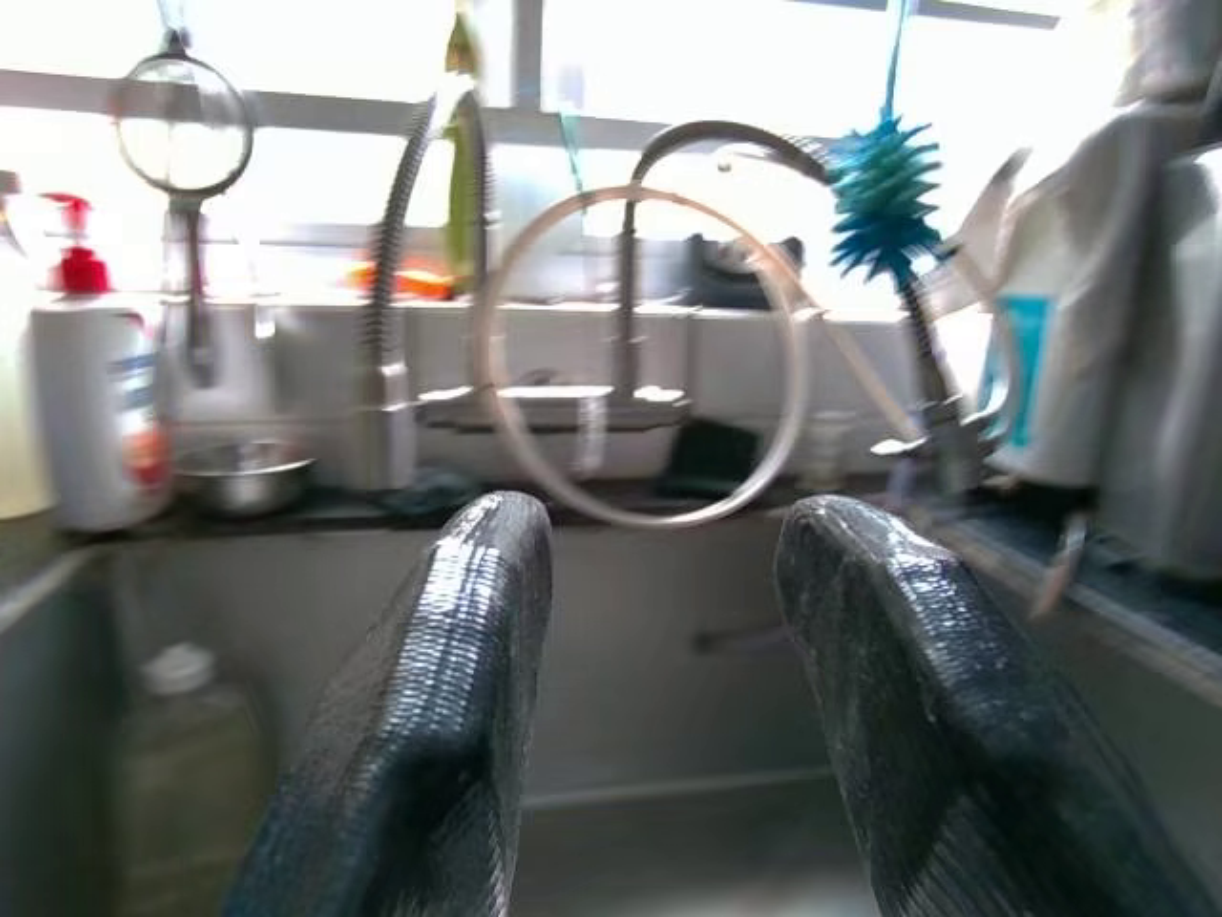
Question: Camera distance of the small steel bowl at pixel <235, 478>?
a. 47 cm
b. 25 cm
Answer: a

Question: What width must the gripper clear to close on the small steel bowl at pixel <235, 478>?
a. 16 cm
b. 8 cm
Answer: b

